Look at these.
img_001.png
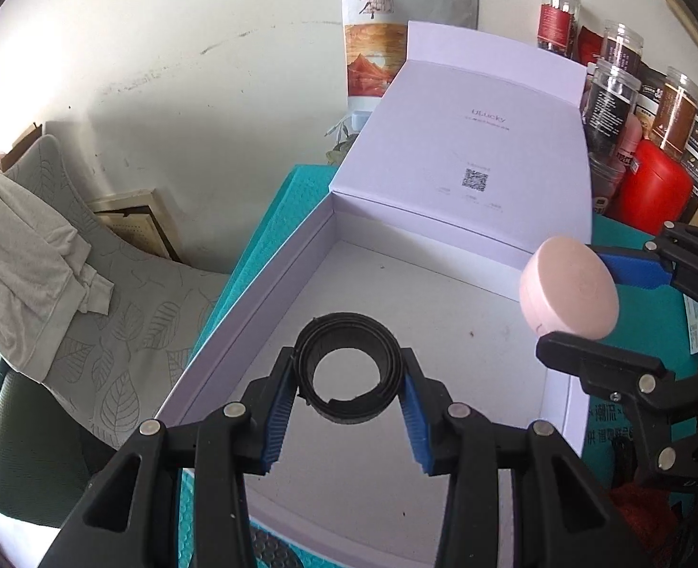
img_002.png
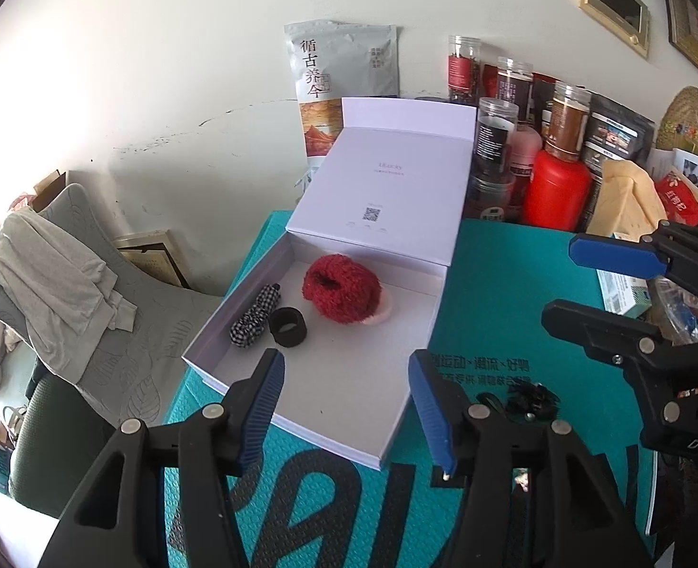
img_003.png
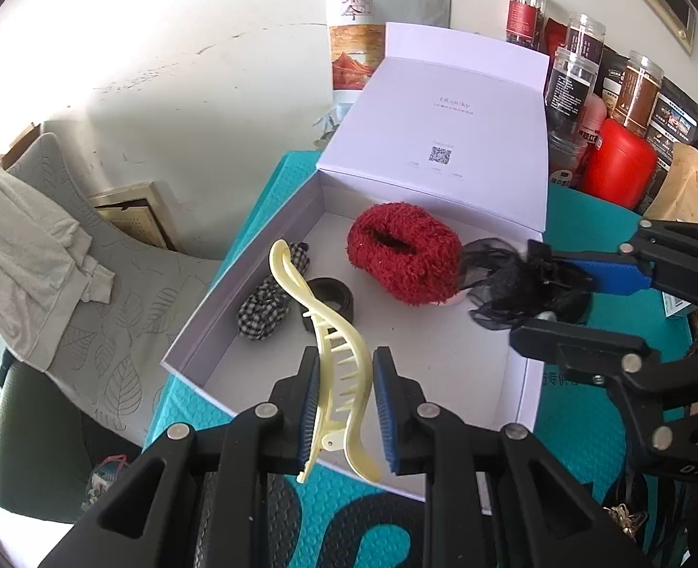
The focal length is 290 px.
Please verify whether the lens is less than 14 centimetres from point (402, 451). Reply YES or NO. YES
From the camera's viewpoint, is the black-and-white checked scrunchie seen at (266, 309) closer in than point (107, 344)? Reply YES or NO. YES
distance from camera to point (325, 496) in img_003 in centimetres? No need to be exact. about 17 centimetres
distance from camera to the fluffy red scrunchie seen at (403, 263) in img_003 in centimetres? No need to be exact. about 20 centimetres
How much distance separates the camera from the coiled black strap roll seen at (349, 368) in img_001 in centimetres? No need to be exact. about 21 centimetres
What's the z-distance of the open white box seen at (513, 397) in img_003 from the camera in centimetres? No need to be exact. about 17 centimetres
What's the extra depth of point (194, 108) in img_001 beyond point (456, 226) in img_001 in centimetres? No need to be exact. about 21 centimetres
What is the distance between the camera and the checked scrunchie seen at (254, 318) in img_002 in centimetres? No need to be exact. about 36 centimetres
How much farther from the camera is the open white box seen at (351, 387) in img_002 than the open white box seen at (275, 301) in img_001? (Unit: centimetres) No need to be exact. 12 centimetres
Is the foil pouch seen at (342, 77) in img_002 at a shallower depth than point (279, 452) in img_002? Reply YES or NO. NO
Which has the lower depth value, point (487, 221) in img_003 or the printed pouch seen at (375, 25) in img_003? point (487, 221) in img_003
